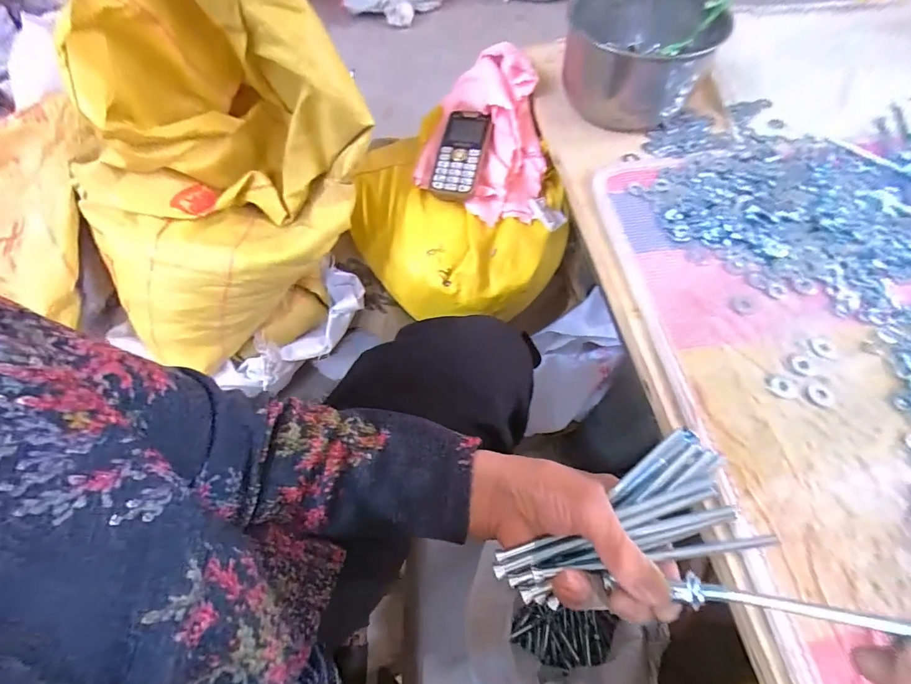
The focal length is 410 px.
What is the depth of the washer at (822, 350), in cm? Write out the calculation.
Edge pixels: (809, 342), (836, 354)
Physical span ≈ 2.6 cm
Span in the image = √((836 − 809)² + (354 − 342)²) = 30 px
Depth = focal length × physical span ÷ span in the image = 410 × 2.6 ÷ 30 = 35.5 cm
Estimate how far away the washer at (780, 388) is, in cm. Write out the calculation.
Edge pixels: (766, 382), (799, 393)
Physical span ≈ 2.9 cm
Span in the image = √((799 − 766)² + (393 − 382)²) = 35 px
Depth = focal length × physical span ÷ span in the image = 410 × 2.9 ÷ 35 = 34.0 cm
